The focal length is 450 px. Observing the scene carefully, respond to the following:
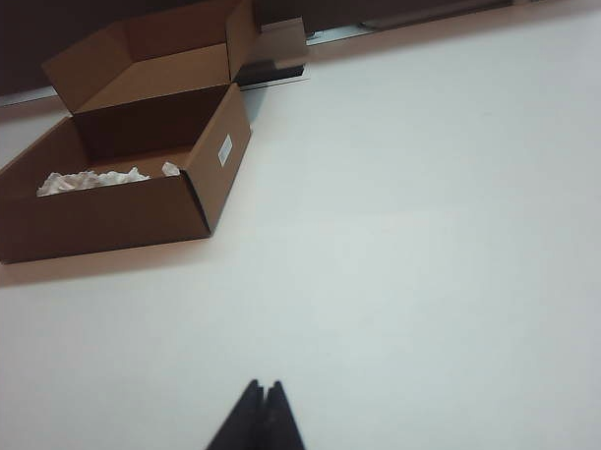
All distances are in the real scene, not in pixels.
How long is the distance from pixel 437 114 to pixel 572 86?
12.7 cm

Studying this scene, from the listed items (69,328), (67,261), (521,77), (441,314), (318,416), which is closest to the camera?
(318,416)

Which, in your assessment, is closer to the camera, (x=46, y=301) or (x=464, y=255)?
(x=464, y=255)

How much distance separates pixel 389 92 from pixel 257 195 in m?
0.218

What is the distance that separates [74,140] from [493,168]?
0.443 m

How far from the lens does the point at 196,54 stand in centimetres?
60.9

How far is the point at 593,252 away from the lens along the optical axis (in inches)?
10.34

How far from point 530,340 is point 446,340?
0.135ft

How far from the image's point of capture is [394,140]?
424mm

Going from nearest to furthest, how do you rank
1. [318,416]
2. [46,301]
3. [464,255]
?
1. [318,416]
2. [464,255]
3. [46,301]

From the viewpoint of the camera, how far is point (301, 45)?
27.17 inches

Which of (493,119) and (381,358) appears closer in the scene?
(381,358)

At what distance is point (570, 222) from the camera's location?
286 mm

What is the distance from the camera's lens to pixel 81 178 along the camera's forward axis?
1.399 feet

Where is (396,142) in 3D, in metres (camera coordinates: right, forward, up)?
(0.090, 0.418, 0.077)

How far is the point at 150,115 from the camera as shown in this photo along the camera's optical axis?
1.655 feet

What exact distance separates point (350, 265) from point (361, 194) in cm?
8.5

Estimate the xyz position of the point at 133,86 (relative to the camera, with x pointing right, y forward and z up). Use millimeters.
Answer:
(-204, 554, 169)

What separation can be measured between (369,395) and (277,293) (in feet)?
0.317

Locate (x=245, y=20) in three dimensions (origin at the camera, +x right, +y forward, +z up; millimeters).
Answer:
(-66, 538, 245)

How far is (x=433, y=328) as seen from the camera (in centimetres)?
24.7

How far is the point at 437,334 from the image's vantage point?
243 millimetres

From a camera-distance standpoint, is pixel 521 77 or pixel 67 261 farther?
pixel 521 77
